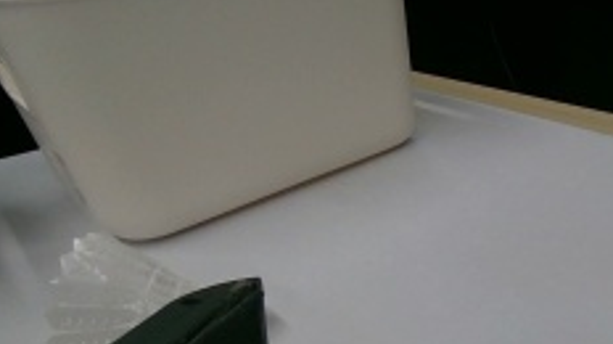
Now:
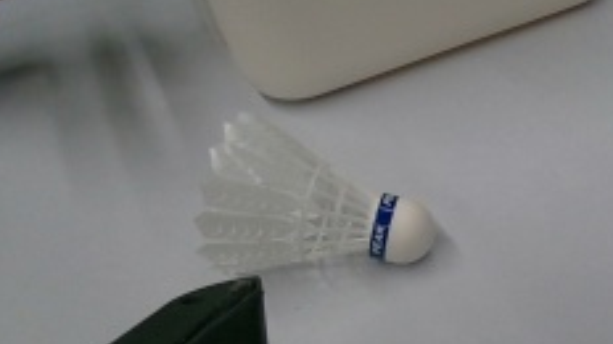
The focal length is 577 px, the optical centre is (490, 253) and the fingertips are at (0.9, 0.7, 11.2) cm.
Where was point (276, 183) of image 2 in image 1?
[119, 280]
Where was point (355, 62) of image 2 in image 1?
[200, 202]
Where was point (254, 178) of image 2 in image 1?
[100, 277]
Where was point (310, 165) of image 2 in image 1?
[150, 266]
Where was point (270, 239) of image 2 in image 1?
[115, 326]
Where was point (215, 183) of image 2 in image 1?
[64, 283]
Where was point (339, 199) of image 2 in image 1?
[176, 290]
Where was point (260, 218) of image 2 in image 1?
[106, 309]
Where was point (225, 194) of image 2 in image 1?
[74, 291]
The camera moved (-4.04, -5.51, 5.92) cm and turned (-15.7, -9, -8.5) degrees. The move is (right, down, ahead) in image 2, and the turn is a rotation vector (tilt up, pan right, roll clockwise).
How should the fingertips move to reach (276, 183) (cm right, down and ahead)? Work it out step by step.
In image 1: (119, 280)
Lens distortion: small
Corrected for the turn = (119, 280) rotated by (15.7, 9, 8.5) degrees = (237, 77)
Parallax in y = 77 - 183 = -106 px
Pixels from centre = 77 - 253 = -176 px
Depth = (focal length × move down - pixels from centre × move ahead) / parallax = (577 × (-5.51) - (-176) × 5.92) / (-106) = (-3179.27 - (-1041.92)) / (-106) = -2137.35 / (-106) = 20.2 cm
Right of the camera = (x - centre x) × depth / focal length = (276 - 490) × 20.2 / 577 = -7.5 cm
Down from the camera = (y - centre y) × depth / focal length = (183 - 253) × 20.2 / 577 = -2.5 cm
From the fingertips = (right, down, depth) - fingertips = (-7.5, -2.5, 20.2) - (0.9, 0.7, 11.2) = (-8.4, -3.2, 9.0) cm
Between the fingers? no
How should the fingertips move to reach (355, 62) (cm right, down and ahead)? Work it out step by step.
In image 1: (200, 202)
Lens distortion: small
Corrected for the turn = (200, 202) rotated by (15.7, 9, 8.5) degrees = (312, 6)
Parallax in y = 6 - 62 = -56 px
Pixels from centre = 6 - 253 = -247 px
Depth = (focal length × move down - pixels from centre × move ahead) / parallax = (577 × (-5.51) - (-247) × 5.92) / (-56) = (-3179.27 - (-1462.24)) / (-56) = -1717.03 / (-56) = 30.7 cm
Right of the camera = (x - centre x) × depth / focal length = (355 - 490) × 30.7 / 577 = -7.2 cm
Down from the camera = (y - centre y) × depth / focal length = (62 - 253) × 30.7 / 577 = -10.2 cm
From the fingertips = (right, down, depth) - fingertips = (-7.2, -10.2, 30.7) - (0.9, 0.7, 11.2) = (-8.1, -10.9, 19.5) cm
Between the fingers? no
